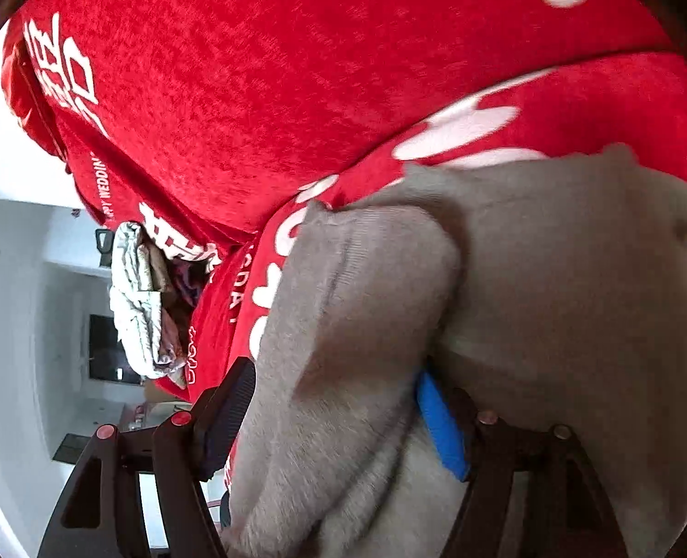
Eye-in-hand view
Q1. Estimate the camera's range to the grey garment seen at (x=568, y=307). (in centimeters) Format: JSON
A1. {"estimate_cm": 7.5}

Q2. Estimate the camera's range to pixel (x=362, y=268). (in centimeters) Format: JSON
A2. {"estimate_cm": 13.8}

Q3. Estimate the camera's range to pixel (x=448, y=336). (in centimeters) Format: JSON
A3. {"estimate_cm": 11.3}

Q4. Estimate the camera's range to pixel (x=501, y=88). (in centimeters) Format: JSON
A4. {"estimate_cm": 13.0}

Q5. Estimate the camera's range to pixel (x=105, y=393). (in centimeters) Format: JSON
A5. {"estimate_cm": 317.1}

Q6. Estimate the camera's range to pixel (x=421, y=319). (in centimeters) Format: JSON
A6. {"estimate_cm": 11.2}

